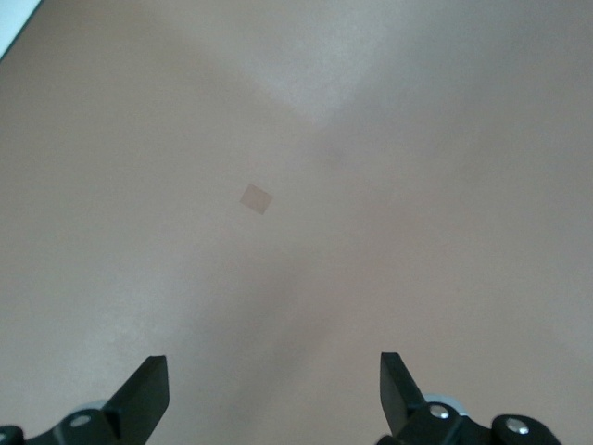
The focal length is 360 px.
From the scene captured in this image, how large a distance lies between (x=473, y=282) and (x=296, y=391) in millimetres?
251

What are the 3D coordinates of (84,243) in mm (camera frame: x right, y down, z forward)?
(-237, 19, 393)

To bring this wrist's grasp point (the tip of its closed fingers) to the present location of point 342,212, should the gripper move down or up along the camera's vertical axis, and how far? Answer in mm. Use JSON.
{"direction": "up", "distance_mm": 78}

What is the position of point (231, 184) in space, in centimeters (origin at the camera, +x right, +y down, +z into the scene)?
(-7.5, -4.6, 39.5)

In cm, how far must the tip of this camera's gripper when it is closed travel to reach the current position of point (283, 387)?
29.8

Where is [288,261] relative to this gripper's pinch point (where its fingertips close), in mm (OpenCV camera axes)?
(-2, -22, 247)

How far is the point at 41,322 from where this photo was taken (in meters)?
0.402

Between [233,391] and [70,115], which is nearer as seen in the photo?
[70,115]

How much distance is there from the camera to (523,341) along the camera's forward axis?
1.455ft

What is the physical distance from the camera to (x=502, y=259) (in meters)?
0.427

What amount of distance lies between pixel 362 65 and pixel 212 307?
0.317 metres

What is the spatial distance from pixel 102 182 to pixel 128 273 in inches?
4.07

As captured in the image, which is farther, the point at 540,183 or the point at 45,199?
the point at 540,183

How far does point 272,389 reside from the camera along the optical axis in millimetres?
431

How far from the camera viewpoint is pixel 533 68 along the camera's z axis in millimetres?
399

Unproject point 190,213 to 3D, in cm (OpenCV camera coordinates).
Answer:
(-12.0, -1.4, 39.7)

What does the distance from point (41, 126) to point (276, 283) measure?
301 millimetres

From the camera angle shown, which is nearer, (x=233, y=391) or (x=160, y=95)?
(x=160, y=95)

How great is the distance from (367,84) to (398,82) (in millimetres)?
35

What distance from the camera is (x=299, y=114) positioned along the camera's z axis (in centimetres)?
39.0

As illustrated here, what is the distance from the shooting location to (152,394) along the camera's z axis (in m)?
0.134

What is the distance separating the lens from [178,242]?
400 millimetres

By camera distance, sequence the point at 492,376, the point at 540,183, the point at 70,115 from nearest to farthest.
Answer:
the point at 70,115
the point at 540,183
the point at 492,376

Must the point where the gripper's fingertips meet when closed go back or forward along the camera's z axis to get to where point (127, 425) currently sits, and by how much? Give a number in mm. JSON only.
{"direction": "back", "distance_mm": 49}

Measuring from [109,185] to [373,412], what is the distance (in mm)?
409

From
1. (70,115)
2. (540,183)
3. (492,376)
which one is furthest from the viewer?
(492,376)

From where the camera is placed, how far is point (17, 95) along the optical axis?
36.9cm
